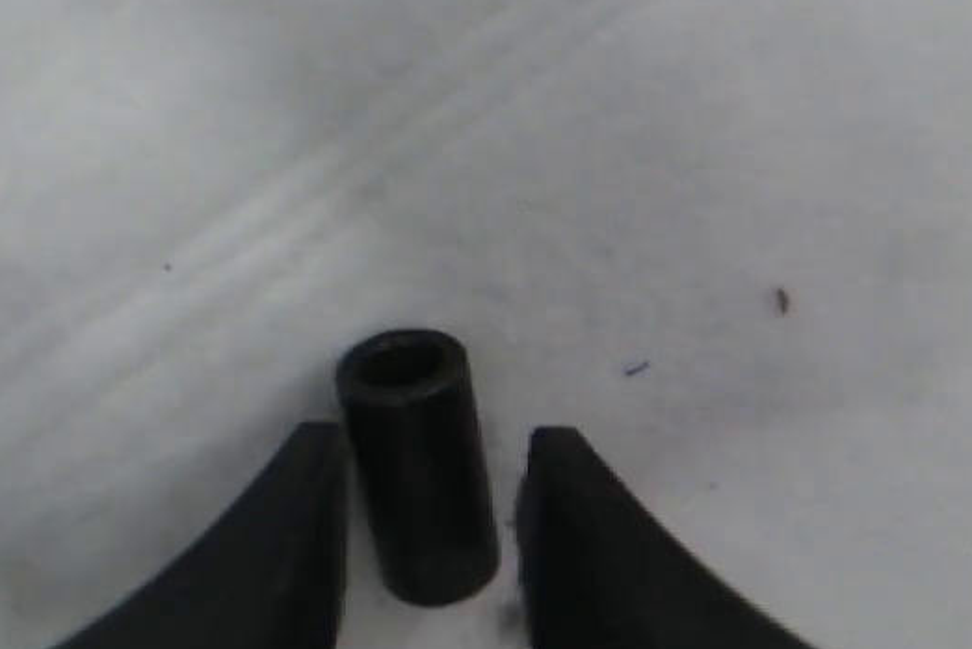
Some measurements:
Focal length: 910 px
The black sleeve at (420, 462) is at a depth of 5 inches.
